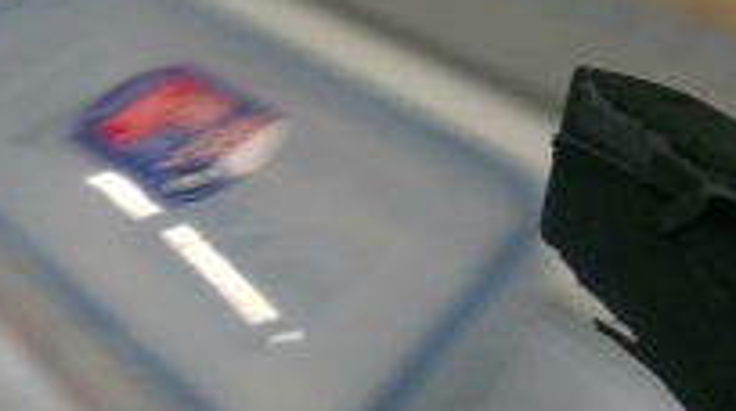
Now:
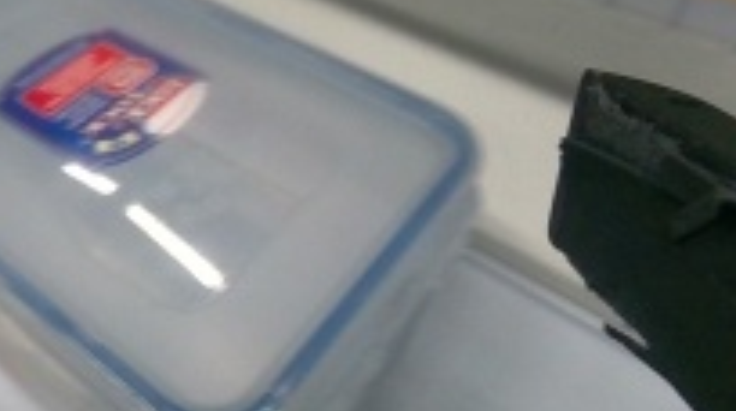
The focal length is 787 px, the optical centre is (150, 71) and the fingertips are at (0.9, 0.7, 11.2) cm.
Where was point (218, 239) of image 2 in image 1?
[295, 285]
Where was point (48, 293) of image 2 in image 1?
[126, 330]
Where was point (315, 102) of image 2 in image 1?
[391, 150]
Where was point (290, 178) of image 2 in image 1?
[366, 227]
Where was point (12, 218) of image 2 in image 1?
[91, 250]
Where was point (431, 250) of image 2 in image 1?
[504, 314]
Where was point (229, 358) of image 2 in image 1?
[305, 406]
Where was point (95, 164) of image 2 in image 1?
[173, 199]
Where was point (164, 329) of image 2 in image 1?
[241, 373]
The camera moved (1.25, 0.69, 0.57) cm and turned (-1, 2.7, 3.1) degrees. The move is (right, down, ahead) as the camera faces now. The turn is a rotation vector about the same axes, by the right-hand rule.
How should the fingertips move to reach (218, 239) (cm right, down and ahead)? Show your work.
In image 1: (295, 285)
Lens distortion: small
With the camera's turn undone = (295, 285) rotated by (1, -2.7, -3.1) degrees = (267, 262)
Shift in x = 267 - 218 = 49 px
Pixels from centre = 267 - 150 = 117 px
Depth = (focal length · move right - pixels from centre · move ahead) / shift = (787 · 1.25 - 117 · 0.57) / 49 = (983.75 - 66.69) / 49 = 917.06 / 49 = 18.7 cm
Right of the camera = (x - centre x) · depth / focal length = (218 - 150) · 18.7 / 787 = 1.6 cm
Down from the camera = (y - centre y) · depth / focal length = (239 - 71) · 18.7 / 787 = 4.0 cm
From the fingertips = (right, down, depth) - fingertips = (1.6, 4.0, 18.7) - (0.9, 0.7, 11.2) = (0.7, 3.3, 7.5) cm
Would closing now pinch that exact spot? no
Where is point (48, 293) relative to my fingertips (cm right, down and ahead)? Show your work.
In image 1: (126, 330)
Lens distortion: small
With the camera's turn undone = (126, 330) rotated by (1, -2.7, -3.1) degrees = (103, 317)
Shift in x = 103 - 48 = 55 px
Pixels from centre = 103 - 150 = -47 px
Depth = (focal length · move right - pixels from centre · move ahead) / shift = (787 · 1.25 - (-47) · 0.57) / 55 = (983.75 - (-26.79)) / 55 = 1010.54 / 55 = 18.4 cm
Right of the camera = (x - centre x) · depth / focal length = (48 - 150) · 18.4 / 787 = -2.4 cm
Down from the camera = (y - centre y) · depth / focal length = (293 - 71) · 18.4 / 787 = 5.2 cm
From the fingertips = (right, down, depth) - fingertips = (-2.4, 5.2, 18.4) - (0.9, 0.7, 11.2) = (-3.3, 4.5, 7.2) cm
Would closing now pinch that exact spot? no
